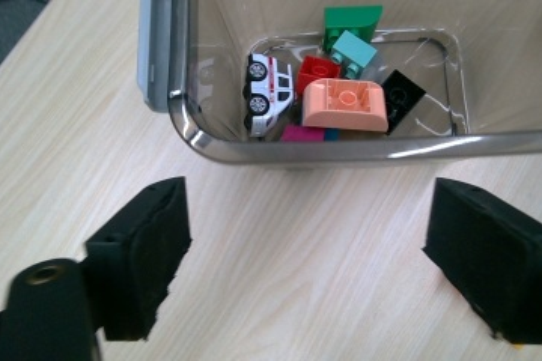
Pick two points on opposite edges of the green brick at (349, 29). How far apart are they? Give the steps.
Physical size ≈ 4.4 cm
Edges: (323, 30), (376, 28)
Apparent size = sqrt((376 - 323)^2 + (30 - 28)^2) = 53 px
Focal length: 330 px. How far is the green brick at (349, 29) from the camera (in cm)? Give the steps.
Depth = focal length * physical size / apparent size = 330 * 4.4 / 53 = 27.4 cm
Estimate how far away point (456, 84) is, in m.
0.290
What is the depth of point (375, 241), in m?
0.276
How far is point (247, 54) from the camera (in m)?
0.302
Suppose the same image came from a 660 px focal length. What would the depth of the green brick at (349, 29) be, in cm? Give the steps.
Depth = focal length * physical size / apparent size = 660 * 4.4 / 53 = 54.8 cm
